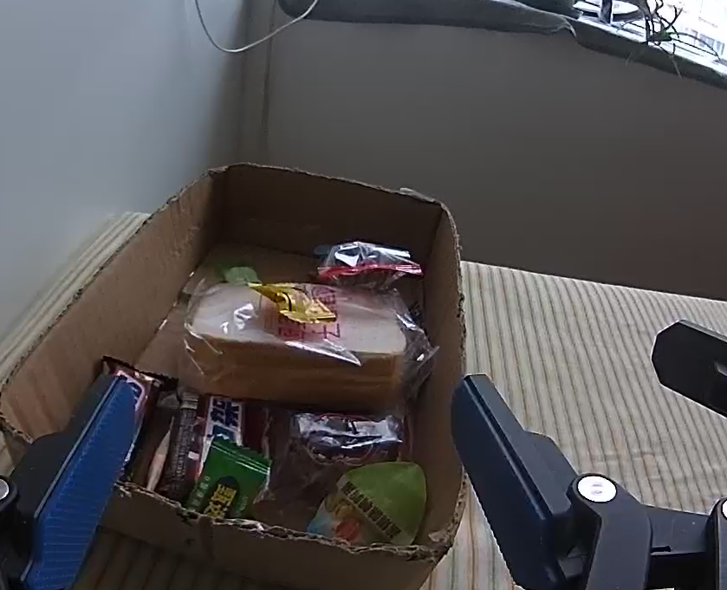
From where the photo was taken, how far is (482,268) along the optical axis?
0.416 m

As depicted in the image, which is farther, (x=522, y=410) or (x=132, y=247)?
(x=522, y=410)

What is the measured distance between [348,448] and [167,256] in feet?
0.553

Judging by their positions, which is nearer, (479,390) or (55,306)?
(479,390)

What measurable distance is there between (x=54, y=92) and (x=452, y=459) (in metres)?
0.305

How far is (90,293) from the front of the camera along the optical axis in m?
0.224

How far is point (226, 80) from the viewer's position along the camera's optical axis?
650 mm

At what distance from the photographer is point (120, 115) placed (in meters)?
0.379

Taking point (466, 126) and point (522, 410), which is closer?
point (522, 410)

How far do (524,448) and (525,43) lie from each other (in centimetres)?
74.3

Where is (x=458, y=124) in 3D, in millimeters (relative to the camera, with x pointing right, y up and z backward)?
(148, 252, -763)

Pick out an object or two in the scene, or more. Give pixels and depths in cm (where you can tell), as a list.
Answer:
- green packet [229,481]: 18.9 cm
- red-and-clear bag [368,262]
- brown cardboard box [216,541]: 15.3 cm
- white wall panel [42,13]: 23.7 cm

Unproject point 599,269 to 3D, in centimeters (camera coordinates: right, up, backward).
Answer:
(42.1, 3.7, -88.4)

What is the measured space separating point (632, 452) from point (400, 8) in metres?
0.645

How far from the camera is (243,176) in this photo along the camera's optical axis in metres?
0.358

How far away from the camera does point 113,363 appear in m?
0.230

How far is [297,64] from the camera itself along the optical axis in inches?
28.74

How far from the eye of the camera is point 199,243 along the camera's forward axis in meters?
0.343
